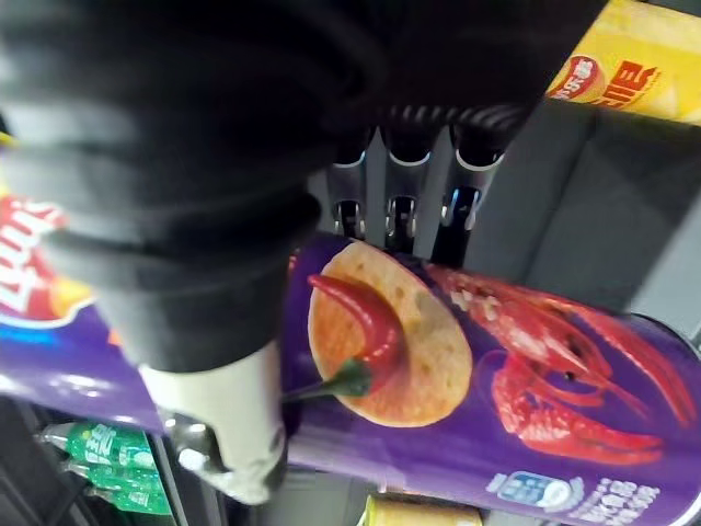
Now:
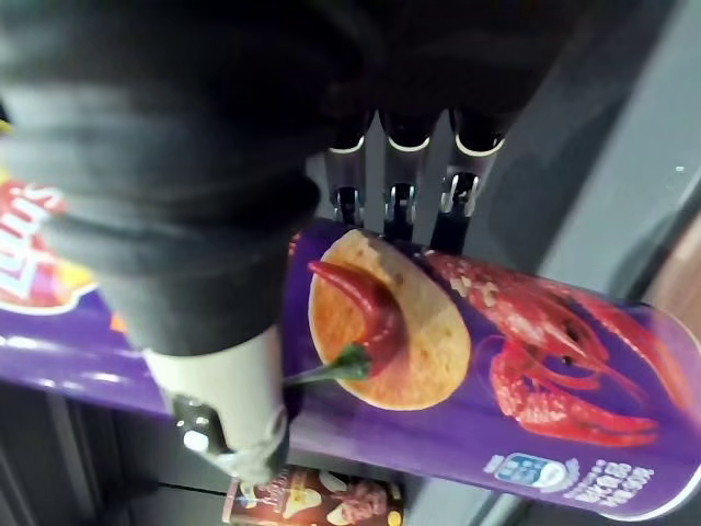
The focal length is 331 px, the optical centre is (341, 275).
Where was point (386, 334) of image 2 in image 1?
moved
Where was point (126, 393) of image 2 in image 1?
moved
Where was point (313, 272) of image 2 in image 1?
moved
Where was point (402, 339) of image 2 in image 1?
moved
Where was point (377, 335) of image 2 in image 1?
moved
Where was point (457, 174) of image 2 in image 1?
on the gripper
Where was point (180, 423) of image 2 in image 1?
on the gripper
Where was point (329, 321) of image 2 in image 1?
moved
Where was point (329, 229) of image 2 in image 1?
on the gripper
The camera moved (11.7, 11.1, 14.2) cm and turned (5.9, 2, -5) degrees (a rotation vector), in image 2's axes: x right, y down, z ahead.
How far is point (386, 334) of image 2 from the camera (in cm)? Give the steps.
Match in image 1: it moved, so can't triangulate
Depth ≈ 9.4 cm
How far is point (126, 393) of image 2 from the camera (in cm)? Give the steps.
Match in image 1: it moved, so can't triangulate
Depth ≈ 9.3 cm
